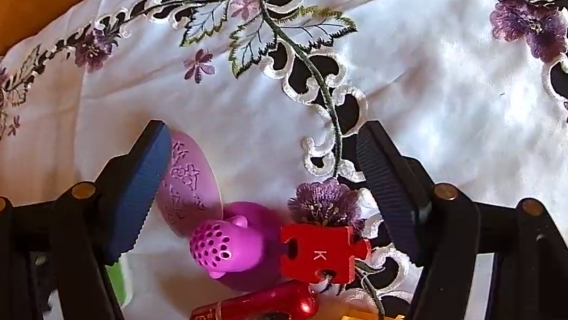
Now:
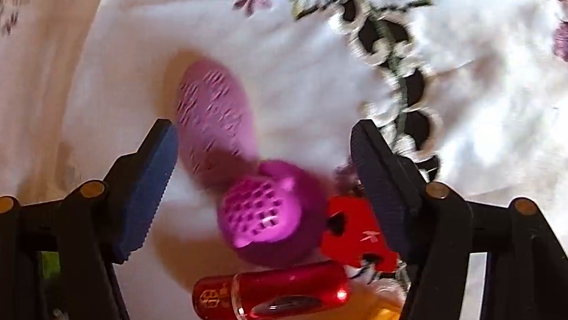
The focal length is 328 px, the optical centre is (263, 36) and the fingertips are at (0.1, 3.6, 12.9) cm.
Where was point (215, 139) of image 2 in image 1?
[180, 195]
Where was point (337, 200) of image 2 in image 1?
[289, 228]
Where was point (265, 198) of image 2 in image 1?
[215, 237]
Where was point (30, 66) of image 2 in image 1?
[37, 159]
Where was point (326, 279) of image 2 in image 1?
[293, 295]
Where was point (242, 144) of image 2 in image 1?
[203, 195]
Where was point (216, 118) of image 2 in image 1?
[178, 177]
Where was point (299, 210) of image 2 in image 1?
[260, 241]
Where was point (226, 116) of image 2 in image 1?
[186, 175]
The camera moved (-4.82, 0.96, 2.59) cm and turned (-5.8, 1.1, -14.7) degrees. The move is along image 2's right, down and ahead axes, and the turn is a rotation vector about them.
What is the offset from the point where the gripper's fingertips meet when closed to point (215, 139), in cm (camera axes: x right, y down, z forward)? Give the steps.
In image 1: (180, 195)
Lens distortion: too large to triangulate
Depth by eye ~ 15.2 cm
Right of the camera ~ -2.4 cm
Down from the camera ~ 5.0 cm
Offset = (right, down, depth) - fingertips = (-2.4, 5.0, 15.2) - (0.1, 3.6, 12.9) = (-2.5, 1.4, 2.3) cm
Between the fingers? no
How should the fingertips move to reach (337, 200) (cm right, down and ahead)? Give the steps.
In image 1: (289, 228)
Lens distortion: too large to triangulate
Depth by eye ~ 13.3 cm
Right of the camera ~ 3.3 cm
Down from the camera ~ 7.4 cm
Offset = (right, down, depth) - fingertips = (3.3, 7.4, 13.3) - (0.1, 3.6, 12.9) = (3.2, 3.8, 0.4) cm
Between the fingers? no
